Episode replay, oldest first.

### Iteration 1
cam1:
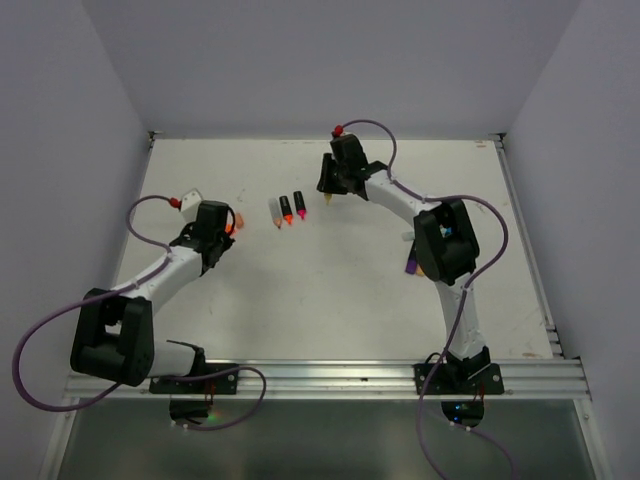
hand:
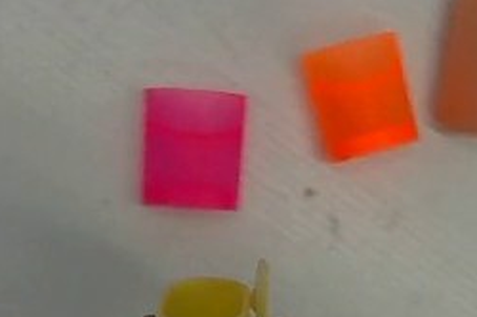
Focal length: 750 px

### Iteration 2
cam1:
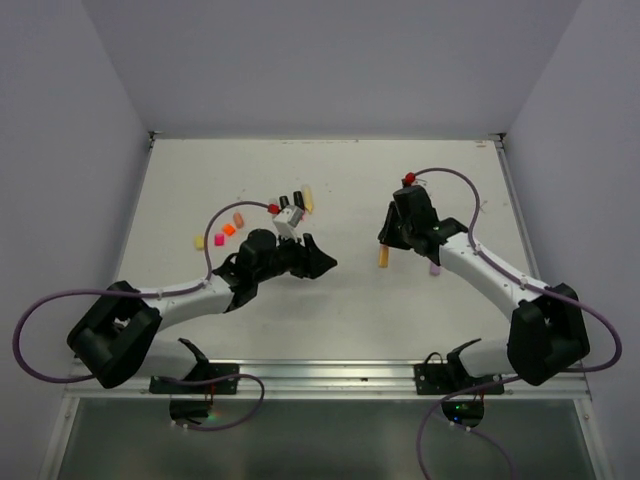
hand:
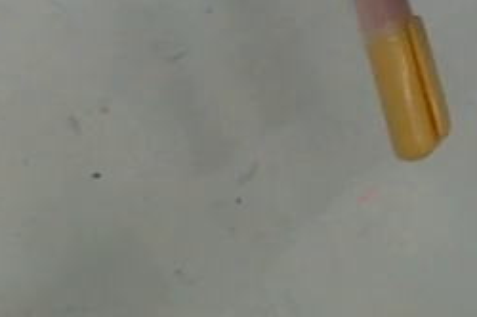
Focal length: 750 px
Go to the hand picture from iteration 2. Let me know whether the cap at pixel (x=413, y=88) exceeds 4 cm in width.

no


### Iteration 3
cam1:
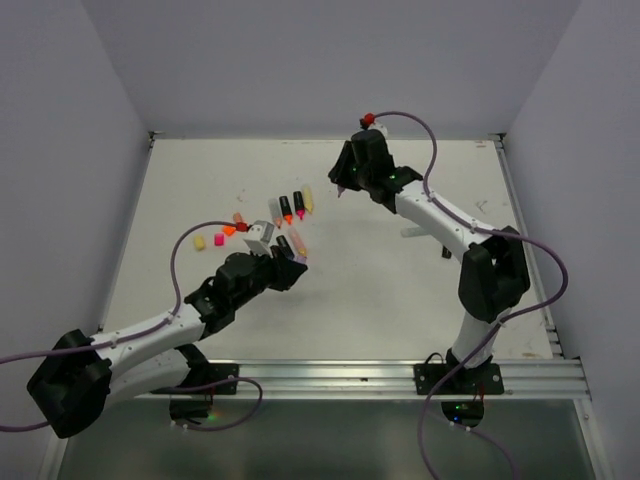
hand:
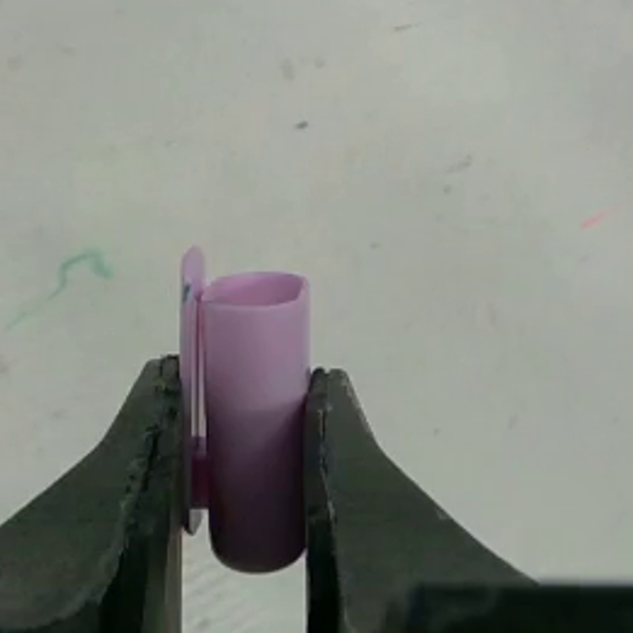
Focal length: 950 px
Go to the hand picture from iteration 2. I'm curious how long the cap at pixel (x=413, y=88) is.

About 4.1 cm, I think.

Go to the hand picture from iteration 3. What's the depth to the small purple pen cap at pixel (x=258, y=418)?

I'd estimate 12.2 cm.

